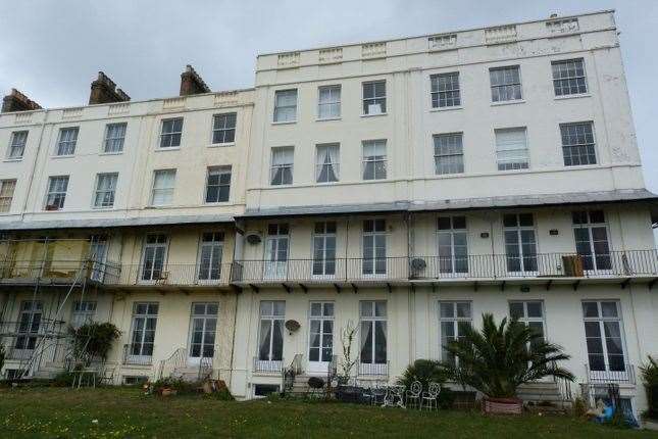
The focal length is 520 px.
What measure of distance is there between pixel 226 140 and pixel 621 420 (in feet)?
58.2

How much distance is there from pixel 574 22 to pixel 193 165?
16482 mm

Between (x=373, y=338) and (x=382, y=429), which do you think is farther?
(x=373, y=338)

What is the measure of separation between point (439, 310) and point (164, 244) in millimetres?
11670

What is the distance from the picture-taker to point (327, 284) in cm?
1884

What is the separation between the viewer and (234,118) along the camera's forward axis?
23.4 meters

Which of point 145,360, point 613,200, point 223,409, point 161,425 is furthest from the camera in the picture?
point 145,360

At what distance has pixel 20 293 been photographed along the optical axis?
22.9m

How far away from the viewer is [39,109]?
26453 millimetres

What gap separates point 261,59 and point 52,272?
12.8m

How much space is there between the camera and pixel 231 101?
2364 centimetres

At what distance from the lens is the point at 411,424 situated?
12.3m

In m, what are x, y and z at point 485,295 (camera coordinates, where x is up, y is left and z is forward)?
(-2.60, -5.34, 17.91)

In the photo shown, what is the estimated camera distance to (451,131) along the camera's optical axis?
66.2ft

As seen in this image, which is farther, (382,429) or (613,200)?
(613,200)

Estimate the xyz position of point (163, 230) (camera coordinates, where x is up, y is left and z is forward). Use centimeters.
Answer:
(-45, 698, 2211)

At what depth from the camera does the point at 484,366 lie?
14914 millimetres

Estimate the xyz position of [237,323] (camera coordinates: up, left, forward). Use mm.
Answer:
(-3936, 3490, 19891)

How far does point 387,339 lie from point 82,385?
11383mm

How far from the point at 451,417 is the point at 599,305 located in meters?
6.95

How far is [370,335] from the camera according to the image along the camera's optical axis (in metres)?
18.6

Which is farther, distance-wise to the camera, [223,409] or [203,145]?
[203,145]

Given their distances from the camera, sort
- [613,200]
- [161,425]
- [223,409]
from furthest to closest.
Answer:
1. [613,200]
2. [223,409]
3. [161,425]
